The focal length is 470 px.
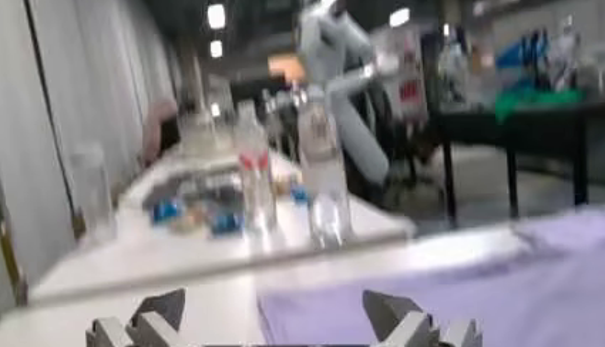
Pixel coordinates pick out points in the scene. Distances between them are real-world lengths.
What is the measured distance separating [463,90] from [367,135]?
12.799 ft

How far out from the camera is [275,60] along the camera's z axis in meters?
6.314

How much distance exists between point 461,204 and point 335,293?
3349 millimetres

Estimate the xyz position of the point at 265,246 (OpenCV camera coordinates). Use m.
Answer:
(-0.061, 0.117, 0.746)

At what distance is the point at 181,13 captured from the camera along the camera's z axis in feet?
20.590

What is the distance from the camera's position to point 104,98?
3918 millimetres

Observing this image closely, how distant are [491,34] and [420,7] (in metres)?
1.035

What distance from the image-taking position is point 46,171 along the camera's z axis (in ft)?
8.366

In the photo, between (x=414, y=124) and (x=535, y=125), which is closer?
(x=535, y=125)

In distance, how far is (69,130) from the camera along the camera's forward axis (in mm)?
3014

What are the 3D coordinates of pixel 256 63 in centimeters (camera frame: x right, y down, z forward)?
(-62.9, -147.6, 633.2)

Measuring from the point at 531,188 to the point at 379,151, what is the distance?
1.967 meters

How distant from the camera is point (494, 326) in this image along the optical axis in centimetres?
43.5

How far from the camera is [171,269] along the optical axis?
692mm

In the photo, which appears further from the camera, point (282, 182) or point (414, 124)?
point (414, 124)

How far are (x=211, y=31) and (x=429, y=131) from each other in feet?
13.022

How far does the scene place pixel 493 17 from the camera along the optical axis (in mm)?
6842

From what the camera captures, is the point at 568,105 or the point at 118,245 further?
the point at 568,105

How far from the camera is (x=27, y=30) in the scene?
261.3cm

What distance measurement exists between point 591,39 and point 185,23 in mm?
5421

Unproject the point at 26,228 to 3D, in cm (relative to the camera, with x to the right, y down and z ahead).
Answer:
(-137.5, 27.1, 217.5)

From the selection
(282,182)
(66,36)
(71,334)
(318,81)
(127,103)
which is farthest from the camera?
(127,103)

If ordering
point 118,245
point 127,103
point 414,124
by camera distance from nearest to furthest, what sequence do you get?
point 118,245, point 414,124, point 127,103
